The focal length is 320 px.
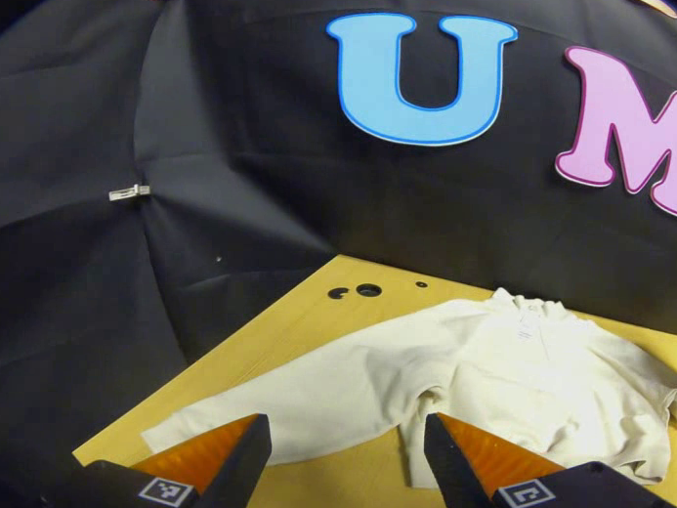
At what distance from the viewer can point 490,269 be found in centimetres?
60.2

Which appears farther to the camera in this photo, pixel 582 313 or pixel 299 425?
pixel 582 313

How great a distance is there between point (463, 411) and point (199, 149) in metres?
0.79

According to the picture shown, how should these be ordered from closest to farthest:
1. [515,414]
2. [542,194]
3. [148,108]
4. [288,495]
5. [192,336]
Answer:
[288,495] → [515,414] → [542,194] → [148,108] → [192,336]

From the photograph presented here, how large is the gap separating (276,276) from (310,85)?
1.724 feet

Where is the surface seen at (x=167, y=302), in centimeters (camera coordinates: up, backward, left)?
(-13.2, -71.9, 44.7)

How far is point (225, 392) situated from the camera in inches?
14.16

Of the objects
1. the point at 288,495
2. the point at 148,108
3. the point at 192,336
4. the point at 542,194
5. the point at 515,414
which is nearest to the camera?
the point at 288,495

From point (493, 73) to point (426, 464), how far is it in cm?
64.6

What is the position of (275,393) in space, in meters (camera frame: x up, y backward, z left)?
(-0.205, -0.367, 0.086)

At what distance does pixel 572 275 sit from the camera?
510 millimetres

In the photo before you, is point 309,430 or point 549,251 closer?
point 309,430

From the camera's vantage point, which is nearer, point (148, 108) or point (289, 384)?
point (289, 384)

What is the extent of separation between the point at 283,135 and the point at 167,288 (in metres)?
0.51

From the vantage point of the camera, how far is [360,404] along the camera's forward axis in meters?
0.36

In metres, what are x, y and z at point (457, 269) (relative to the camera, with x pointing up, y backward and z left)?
(-0.034, -0.639, -0.256)

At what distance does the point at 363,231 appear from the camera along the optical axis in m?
0.69

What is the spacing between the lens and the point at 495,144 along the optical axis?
46.2cm

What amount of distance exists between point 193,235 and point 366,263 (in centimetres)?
43.4

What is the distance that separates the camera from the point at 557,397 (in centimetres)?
32.6

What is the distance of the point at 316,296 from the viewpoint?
608 mm

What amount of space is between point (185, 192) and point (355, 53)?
19.90 inches

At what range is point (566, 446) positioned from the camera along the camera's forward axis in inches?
9.38
